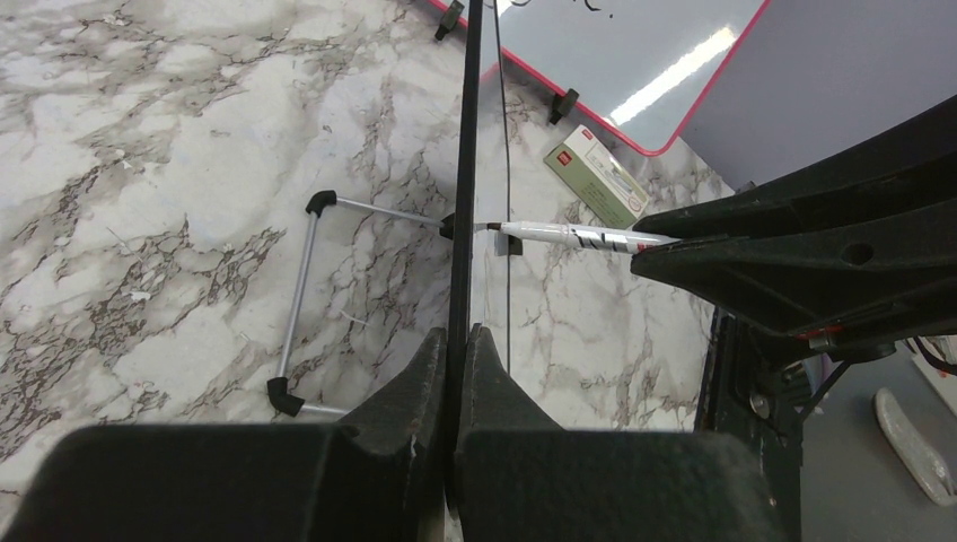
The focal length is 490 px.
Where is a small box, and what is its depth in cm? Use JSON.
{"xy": [582, 163], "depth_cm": 49.1}
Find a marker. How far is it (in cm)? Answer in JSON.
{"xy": [623, 242], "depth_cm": 21.5}
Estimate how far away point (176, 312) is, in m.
0.270
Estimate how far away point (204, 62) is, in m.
0.349
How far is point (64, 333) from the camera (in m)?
0.240
